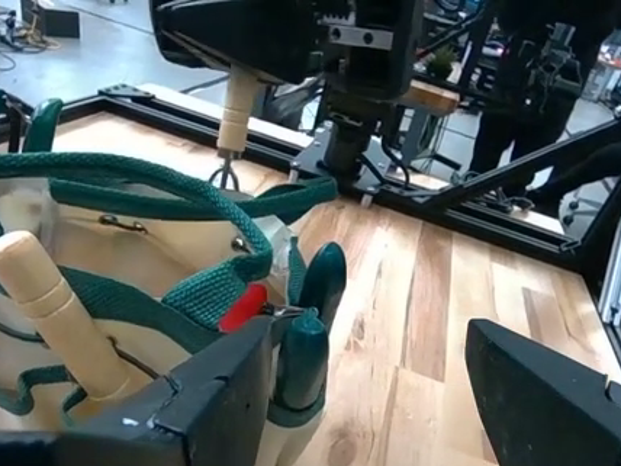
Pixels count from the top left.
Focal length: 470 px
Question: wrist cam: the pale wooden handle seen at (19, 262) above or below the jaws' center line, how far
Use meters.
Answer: up 0.011

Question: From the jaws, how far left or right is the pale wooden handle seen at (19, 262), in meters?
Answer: left 0.098

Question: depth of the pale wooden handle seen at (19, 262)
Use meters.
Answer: 0.133

